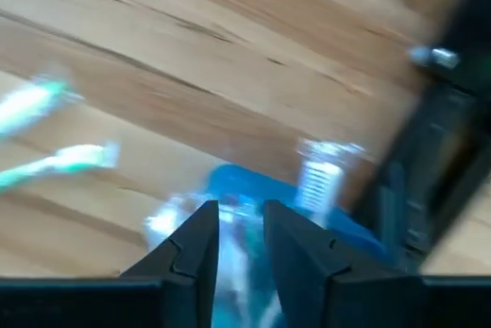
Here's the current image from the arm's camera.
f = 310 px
Report the distance the toothbrush seen at <28, 104> lies ahead of the fingertips along the gripper's heading. In mm, please.
Answer: 128
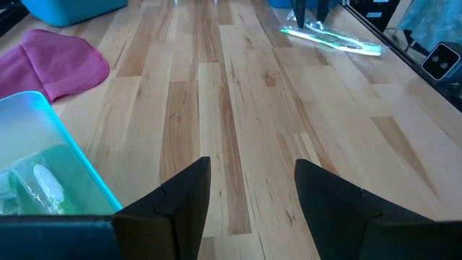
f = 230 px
Report the distance the magenta cloth seen at <53, 65> lies ahead of the fingertips along the gripper's heading. In mm, please.
Answer: 276
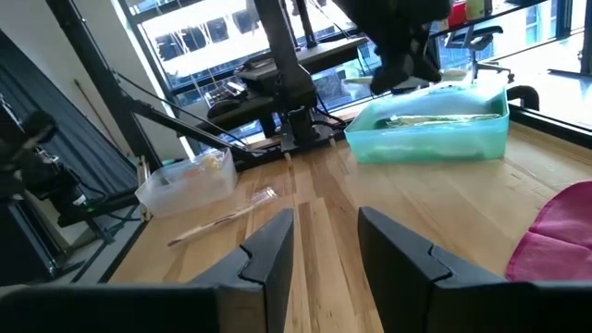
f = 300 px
Report the distance the magenta cloth seen at <551, 257> lies ahead of the fingertips along the gripper's heading. In mm, please.
Answer: 133
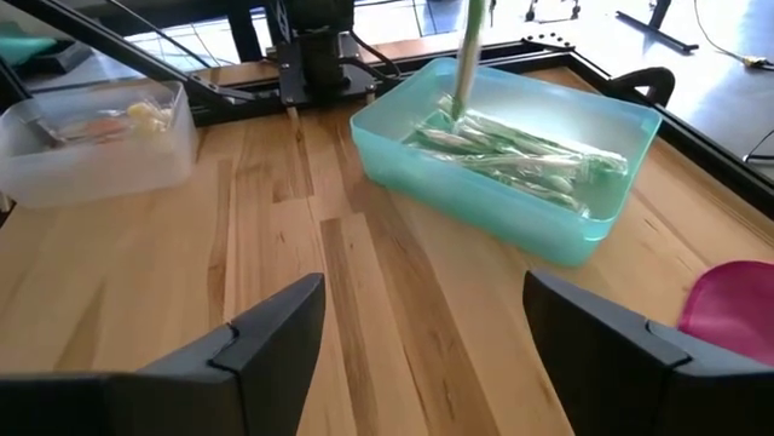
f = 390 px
Report the distance the teal bin seen at <549, 109> lies ahead of the fingertips along the gripper's heading. In mm, please.
Answer: 361
